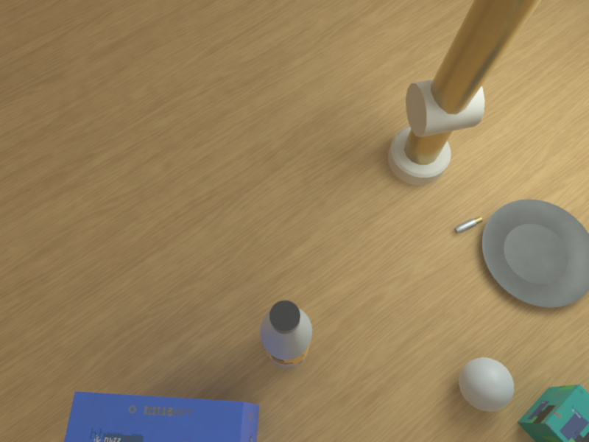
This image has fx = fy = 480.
Give an estimate of the distance between the plate near (537,253) and the plug near (467,225). (in inches)
Approx. 4.4 inches.

Need to know the nearer one: the plug near (467,225) or the bottle near (286,334).
The bottle.

The ball near (486,384) nearer to the lens than the surface at (163,249)? Answer yes or no.
Yes.

Okay, the surface at (553,324) versus the surface at (245,429): which one's closer to the camera?
The surface at (245,429).

Tell me the distance from the viewpoint to the plate near (537,253). (in inches)
Approx. 28.4 inches.

Which of these two is further from the camera: the surface at (282,346), the surface at (508,66)?
The surface at (508,66).

How far does the surface at (316,348) lie from the point of view of this shot, in inches?
Approx. 26.5 inches.

Say how far the ball near (486,384) is from the surface at (163,249). (in inches)
Approx. 19.2 inches.

